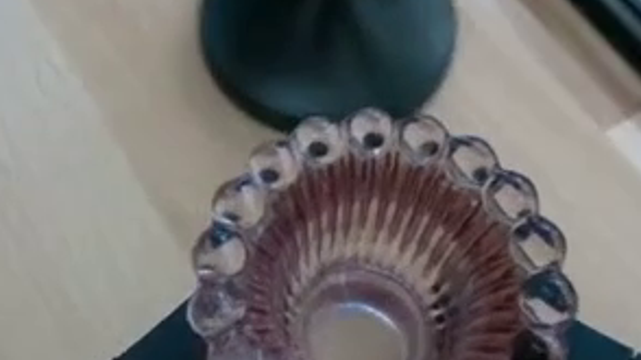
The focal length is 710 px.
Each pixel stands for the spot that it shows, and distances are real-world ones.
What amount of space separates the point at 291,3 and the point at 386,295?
0.107 m

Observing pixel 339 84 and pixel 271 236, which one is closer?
pixel 271 236

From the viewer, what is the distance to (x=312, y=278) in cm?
8.4

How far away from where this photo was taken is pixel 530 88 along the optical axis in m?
0.189

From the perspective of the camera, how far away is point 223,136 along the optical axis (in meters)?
0.180

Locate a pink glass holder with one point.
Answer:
[365, 310]

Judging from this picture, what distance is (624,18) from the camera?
0.369m

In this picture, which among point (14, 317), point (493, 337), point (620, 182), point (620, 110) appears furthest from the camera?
point (620, 110)

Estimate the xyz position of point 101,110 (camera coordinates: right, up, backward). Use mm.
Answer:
(-57, 18, -182)

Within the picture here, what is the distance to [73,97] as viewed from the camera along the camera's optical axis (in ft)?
0.601

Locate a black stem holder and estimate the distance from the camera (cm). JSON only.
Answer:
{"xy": [328, 16], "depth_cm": 17.2}

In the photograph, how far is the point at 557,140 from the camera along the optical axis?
7.18 inches

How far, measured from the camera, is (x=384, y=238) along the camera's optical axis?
0.084 m

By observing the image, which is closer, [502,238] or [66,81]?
[502,238]

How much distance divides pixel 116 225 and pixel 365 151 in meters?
0.106

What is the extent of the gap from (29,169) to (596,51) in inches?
11.82

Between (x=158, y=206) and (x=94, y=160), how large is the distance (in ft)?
0.069

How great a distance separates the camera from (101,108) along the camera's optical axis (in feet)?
0.597

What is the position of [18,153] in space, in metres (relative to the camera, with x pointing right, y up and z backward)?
(-0.076, 0.007, -0.175)
